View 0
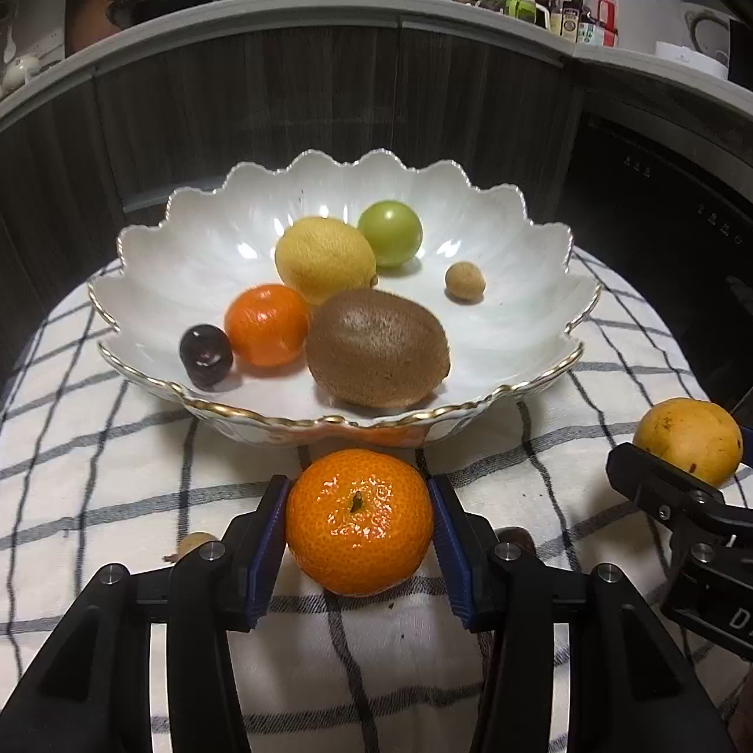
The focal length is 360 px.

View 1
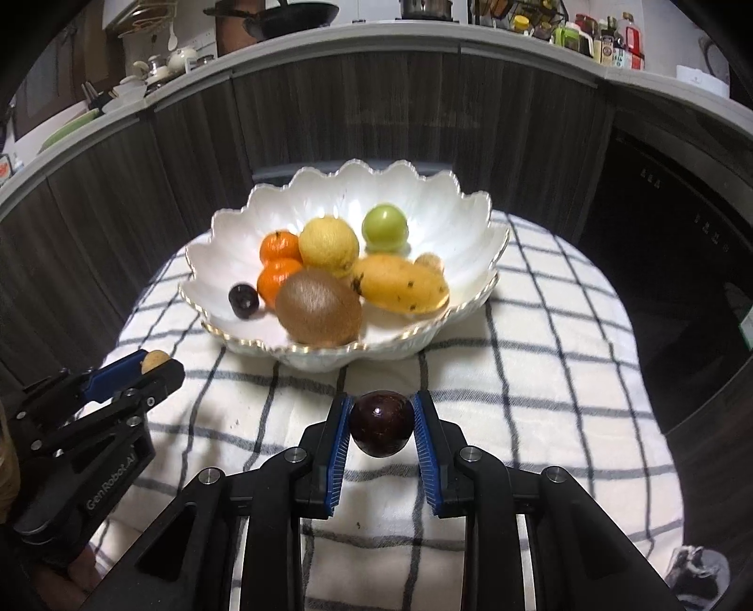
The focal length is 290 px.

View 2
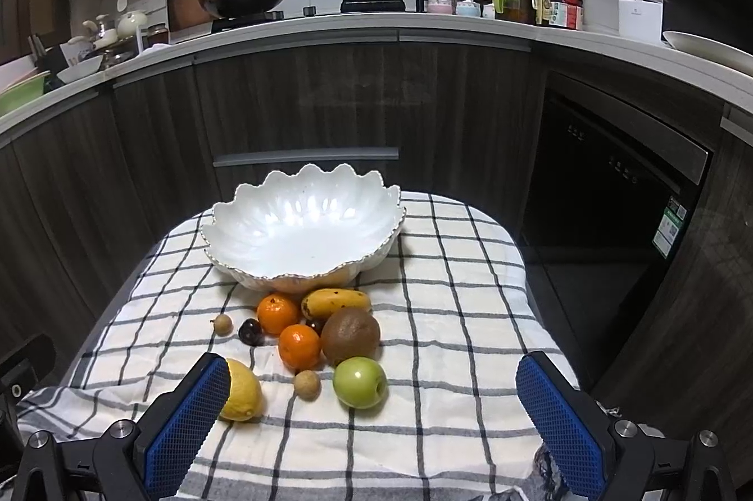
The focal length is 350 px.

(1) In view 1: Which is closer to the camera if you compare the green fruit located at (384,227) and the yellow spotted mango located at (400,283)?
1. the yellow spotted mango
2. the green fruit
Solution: 1
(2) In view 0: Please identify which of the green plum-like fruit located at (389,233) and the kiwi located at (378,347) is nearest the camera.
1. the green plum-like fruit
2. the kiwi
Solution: 2
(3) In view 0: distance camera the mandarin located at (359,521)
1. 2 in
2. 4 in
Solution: 2
